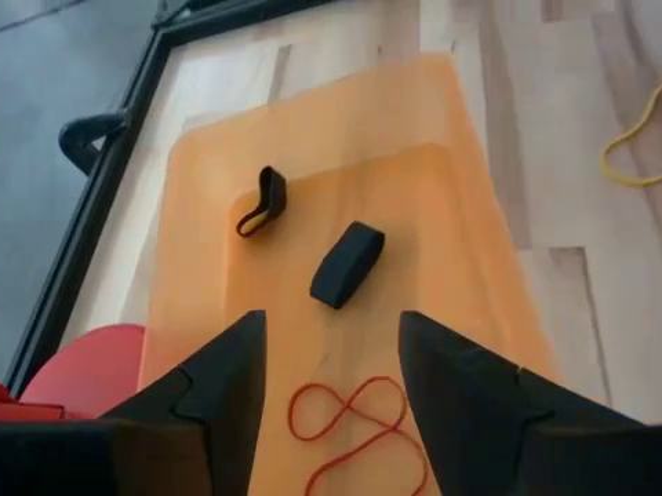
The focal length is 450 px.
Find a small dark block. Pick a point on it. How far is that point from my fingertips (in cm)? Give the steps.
Where the fingertips would meet: pixel (334, 330), depth ≈ 11.0 cm
Small dark block: pixel (349, 261), depth ≈ 26.4 cm
Ahead = object depth - fingertip depth = 26.4 - 11.0 = 15.4 cm
Right of the fingertips ≈ 2.3 cm
Down from the fingertips ≈ -1.4 cm
Distance = sqrt(ahead^2 + right^2 + down^2) = sqrt(15.4^2 + 2.3^2 + (-1.4)^2) = 15.6 cm
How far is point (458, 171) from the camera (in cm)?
28.8
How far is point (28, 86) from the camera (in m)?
2.593
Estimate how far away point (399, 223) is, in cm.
28.7
